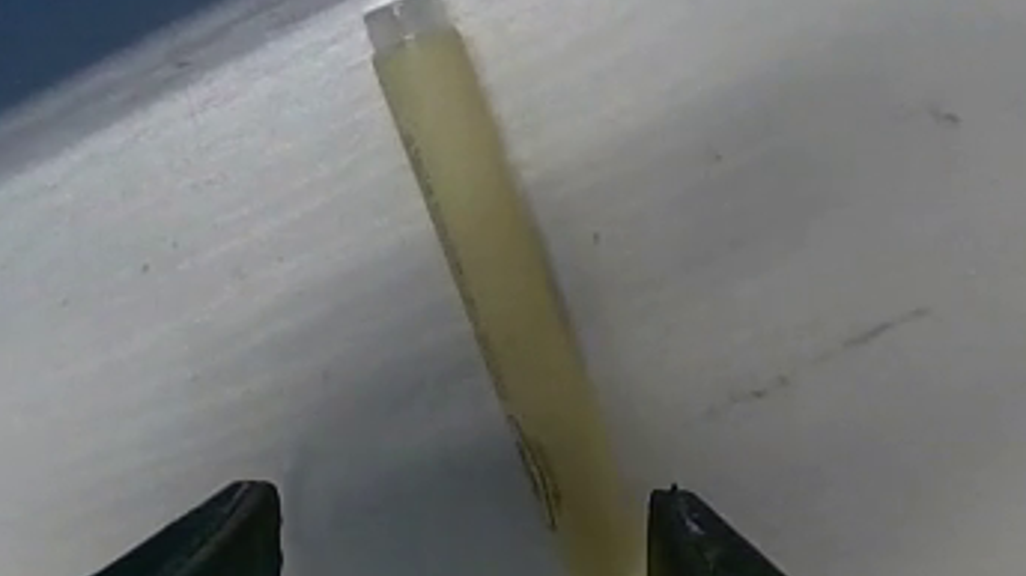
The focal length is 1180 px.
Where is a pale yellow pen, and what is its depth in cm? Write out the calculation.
Pixel: (433, 88)
Edge pixels: (489, 375), (573, 343)
Size in pixels = sqrt((573 - 489)^2 + (375 - 343)^2) = 90 px
Real size: about 1.2 cm
Distance from the camera = focal length * real size / size in pixels = 1180 * 1.2 / 90 = 15.7 cm
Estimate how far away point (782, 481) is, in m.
0.168
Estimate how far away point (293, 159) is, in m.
0.152
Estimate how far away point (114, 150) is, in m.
0.150
